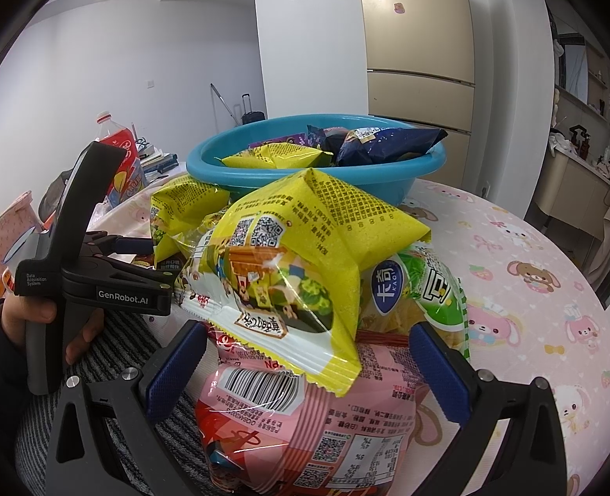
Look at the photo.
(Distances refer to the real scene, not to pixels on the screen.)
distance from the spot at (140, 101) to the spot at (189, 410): 281.6 centimeters.
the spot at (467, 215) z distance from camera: 29.8 centimeters.
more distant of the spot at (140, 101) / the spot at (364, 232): The spot at (140, 101).
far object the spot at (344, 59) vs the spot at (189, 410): The spot at (344, 59).
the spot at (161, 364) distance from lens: 6.6 centimeters.
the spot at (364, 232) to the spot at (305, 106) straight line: 186.5 centimeters.
